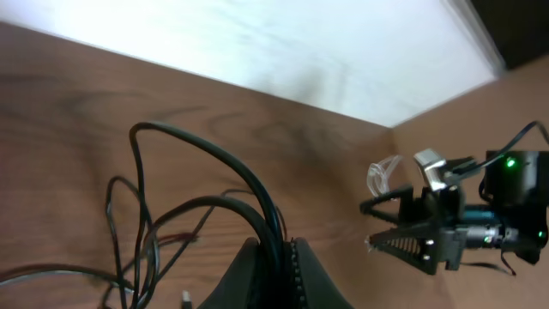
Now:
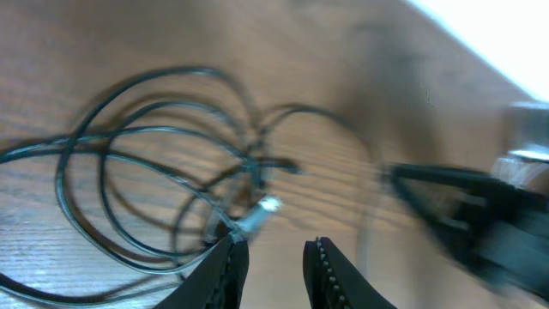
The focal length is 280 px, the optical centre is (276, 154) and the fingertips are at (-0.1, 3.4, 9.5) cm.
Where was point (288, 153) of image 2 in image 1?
[183, 226]
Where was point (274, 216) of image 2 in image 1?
[183, 280]
